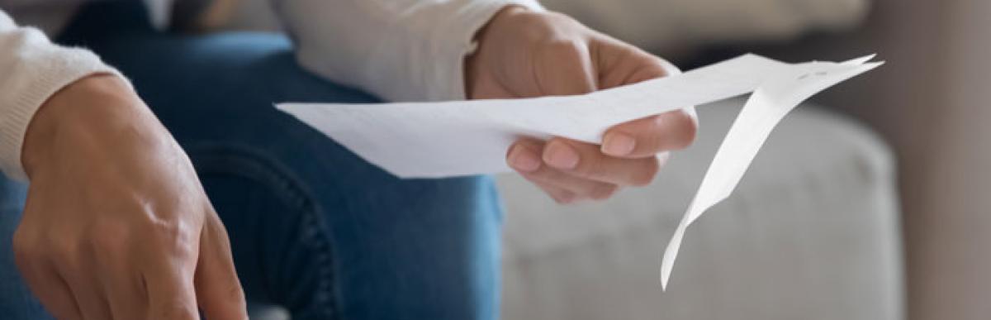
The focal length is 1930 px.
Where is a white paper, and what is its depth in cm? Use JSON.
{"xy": [575, 119], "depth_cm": 87.7}
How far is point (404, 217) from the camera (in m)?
1.037
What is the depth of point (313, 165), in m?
1.045
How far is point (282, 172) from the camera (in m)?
1.044
